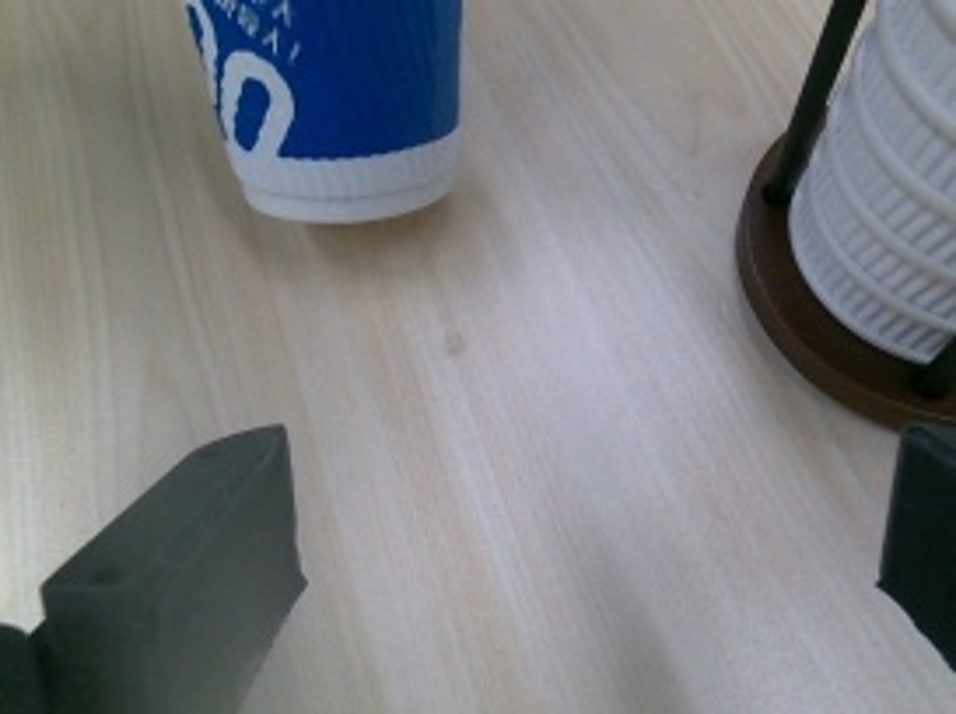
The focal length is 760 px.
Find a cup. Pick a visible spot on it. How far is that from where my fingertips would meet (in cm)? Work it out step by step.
Where the fingertips would meet: pixel (580, 463), depth ≈ 11.2 cm
Cup: pixel (334, 71), depth ≈ 16.6 cm
Ahead = object depth - fingertip depth = 16.6 - 11.2 = 5.4 cm
Right of the fingertips ≈ -5.0 cm
Down from the fingertips ≈ -8.3 cm
Distance = sqrt(ahead^2 + right^2 + down^2) = sqrt(5.4^2 + (-5.0)^2 + (-8.3)^2) = 11.1 cm
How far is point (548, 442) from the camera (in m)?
0.191
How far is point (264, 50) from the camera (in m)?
0.163
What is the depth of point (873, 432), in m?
0.188
